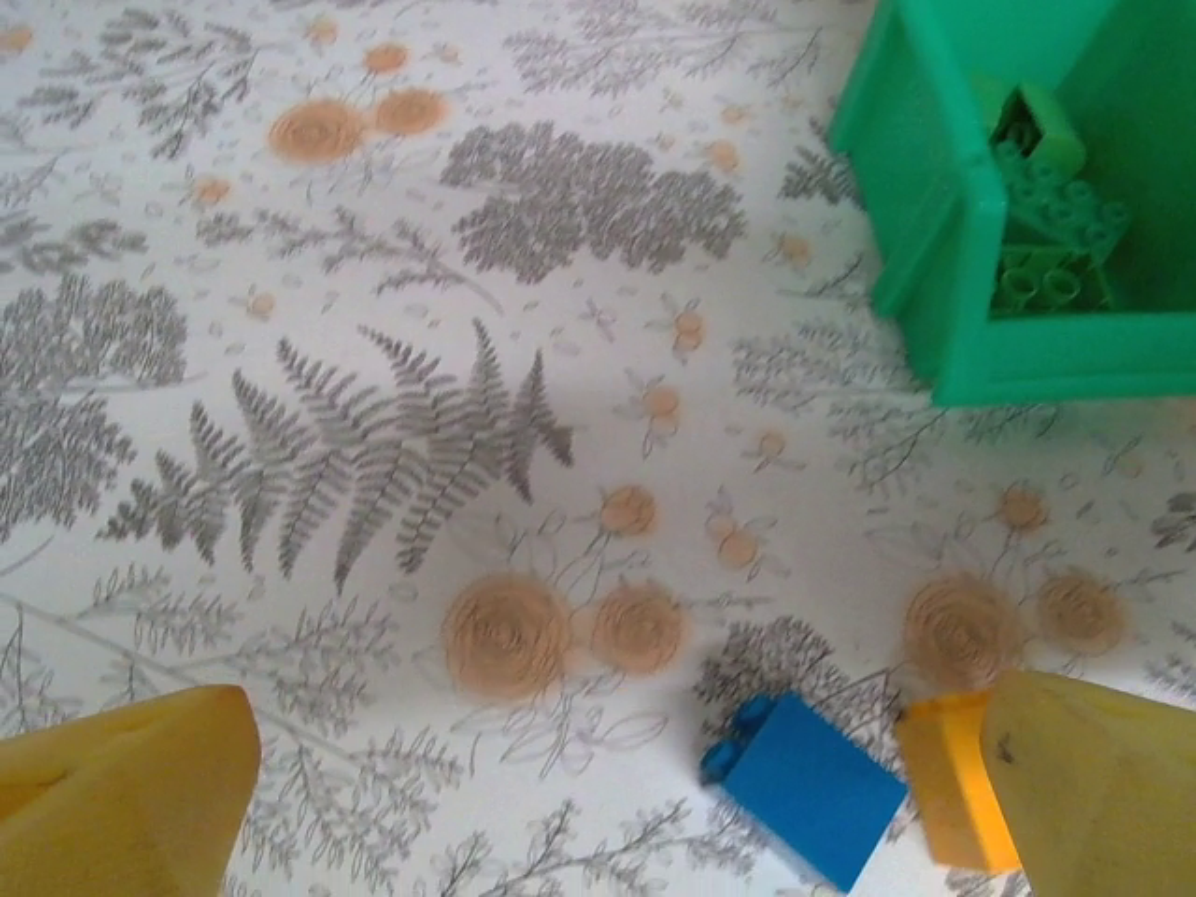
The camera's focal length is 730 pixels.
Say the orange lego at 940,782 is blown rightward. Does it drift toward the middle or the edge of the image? The edge.
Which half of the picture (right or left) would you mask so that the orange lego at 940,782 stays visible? Left.
